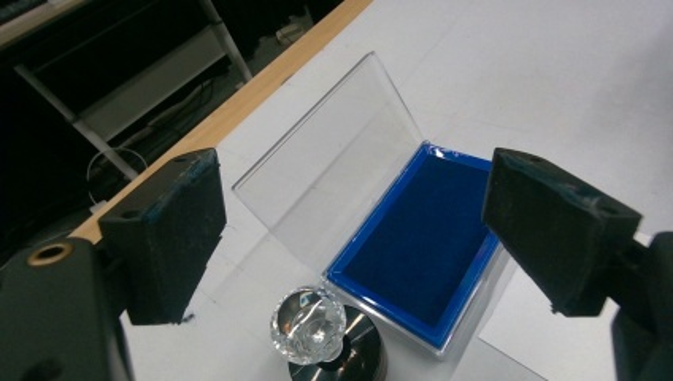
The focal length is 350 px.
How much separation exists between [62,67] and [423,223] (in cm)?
153.6

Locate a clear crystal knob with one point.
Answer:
[308, 324]

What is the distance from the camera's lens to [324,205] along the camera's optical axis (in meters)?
0.245

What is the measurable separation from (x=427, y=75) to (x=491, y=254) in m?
0.223

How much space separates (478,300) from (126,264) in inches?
7.46

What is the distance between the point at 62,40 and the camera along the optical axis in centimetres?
122.2

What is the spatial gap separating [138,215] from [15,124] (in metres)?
1.602

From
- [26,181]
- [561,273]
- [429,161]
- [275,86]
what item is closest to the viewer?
[561,273]

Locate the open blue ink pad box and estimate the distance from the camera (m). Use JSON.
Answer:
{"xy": [429, 238], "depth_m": 0.221}

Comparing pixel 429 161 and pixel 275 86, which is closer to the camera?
pixel 429 161

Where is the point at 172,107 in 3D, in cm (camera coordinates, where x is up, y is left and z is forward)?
(45.0, 88.5, 184.1)

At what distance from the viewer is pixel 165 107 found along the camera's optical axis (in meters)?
1.761

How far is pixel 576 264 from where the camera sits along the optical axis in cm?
7.2

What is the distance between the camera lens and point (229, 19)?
1870 mm

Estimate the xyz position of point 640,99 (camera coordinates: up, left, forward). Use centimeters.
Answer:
(7.0, -23.3, 26.2)

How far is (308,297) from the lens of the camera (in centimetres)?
15.5

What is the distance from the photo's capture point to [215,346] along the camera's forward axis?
0.231m

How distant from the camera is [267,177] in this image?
203mm

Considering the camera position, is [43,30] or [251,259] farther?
[43,30]
